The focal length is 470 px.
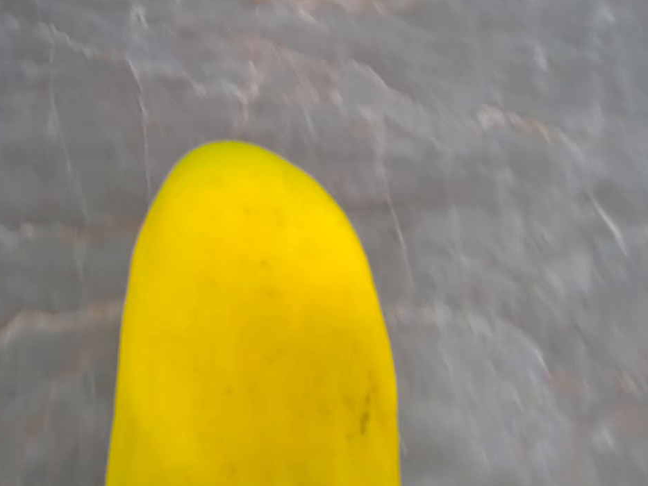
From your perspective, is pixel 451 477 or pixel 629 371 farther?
pixel 629 371

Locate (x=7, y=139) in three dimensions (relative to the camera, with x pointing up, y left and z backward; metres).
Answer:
(0.025, 0.079, -0.106)

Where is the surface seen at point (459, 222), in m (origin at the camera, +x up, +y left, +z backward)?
(0.005, -0.036, -0.140)

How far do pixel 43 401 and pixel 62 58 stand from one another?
8.1 centimetres

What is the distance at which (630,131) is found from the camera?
0.527 ft

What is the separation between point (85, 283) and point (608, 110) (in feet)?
0.521

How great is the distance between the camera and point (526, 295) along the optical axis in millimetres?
142

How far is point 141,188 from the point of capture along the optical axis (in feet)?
0.375

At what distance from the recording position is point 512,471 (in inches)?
5.27

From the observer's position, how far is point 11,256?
10.3cm

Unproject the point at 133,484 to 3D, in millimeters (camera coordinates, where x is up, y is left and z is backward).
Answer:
(-35, 30, -67)

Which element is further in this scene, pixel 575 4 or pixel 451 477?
pixel 575 4

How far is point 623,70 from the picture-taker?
0.163m

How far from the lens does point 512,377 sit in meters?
0.138

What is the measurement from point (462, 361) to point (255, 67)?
9.4cm

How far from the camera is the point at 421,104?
14.1cm

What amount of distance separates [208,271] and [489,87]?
0.109m

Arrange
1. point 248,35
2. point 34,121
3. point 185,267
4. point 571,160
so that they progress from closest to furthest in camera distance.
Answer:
point 185,267, point 34,121, point 248,35, point 571,160

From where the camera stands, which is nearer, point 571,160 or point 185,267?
point 185,267

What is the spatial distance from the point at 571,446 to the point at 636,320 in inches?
1.58

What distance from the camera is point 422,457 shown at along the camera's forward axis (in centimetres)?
12.7

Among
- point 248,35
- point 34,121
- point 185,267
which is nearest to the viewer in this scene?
point 185,267
